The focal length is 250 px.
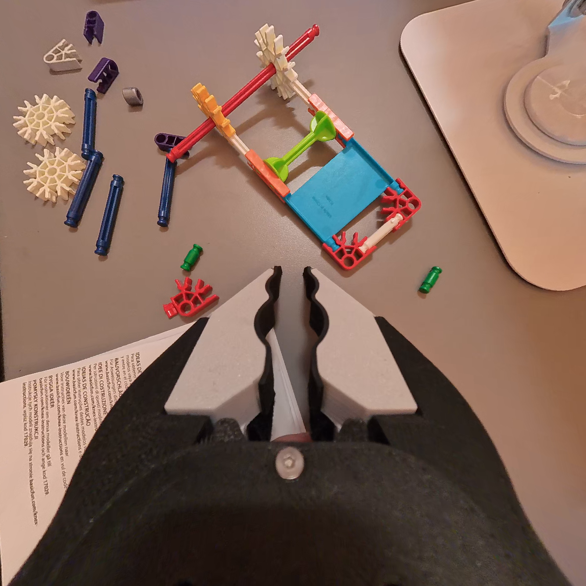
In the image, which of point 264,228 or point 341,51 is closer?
point 264,228

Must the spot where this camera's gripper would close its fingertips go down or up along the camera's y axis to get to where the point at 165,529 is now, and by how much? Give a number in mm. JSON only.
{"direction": "down", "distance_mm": 54}

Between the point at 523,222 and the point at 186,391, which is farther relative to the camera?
the point at 523,222

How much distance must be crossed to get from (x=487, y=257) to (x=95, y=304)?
0.248 meters

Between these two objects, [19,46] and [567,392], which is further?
[19,46]

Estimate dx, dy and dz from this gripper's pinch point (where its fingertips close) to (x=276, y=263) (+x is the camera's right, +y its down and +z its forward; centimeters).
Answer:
(-1.1, -0.4, 0.5)

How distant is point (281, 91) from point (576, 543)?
315 mm

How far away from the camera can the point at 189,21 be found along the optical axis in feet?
0.640

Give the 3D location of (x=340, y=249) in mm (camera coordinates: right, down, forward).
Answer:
(29, -27, 153)

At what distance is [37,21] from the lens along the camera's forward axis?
0.641ft

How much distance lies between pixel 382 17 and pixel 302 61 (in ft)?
0.251

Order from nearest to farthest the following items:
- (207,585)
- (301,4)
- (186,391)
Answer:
(207,585) → (186,391) → (301,4)

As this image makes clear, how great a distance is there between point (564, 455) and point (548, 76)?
0.240m

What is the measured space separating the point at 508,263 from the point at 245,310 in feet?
0.547

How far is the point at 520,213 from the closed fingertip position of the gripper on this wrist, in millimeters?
150

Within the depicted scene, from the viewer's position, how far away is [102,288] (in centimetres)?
15.4

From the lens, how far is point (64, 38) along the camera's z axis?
19.2 centimetres

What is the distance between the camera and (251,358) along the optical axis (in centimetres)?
7.7

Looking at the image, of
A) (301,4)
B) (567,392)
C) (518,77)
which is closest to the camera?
(567,392)

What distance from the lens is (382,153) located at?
0.562 ft

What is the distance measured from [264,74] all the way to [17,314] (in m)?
0.217

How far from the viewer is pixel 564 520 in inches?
5.02

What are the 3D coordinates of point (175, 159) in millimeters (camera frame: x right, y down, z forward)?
(-78, -89, 163)

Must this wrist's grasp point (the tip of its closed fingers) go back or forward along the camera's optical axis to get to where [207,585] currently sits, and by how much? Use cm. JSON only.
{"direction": "back", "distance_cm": 11.6}

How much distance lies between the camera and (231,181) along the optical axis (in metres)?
0.168

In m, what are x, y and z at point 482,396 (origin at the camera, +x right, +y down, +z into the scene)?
(0.108, 0.059, 0.140)

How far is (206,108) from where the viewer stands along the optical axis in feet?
0.497
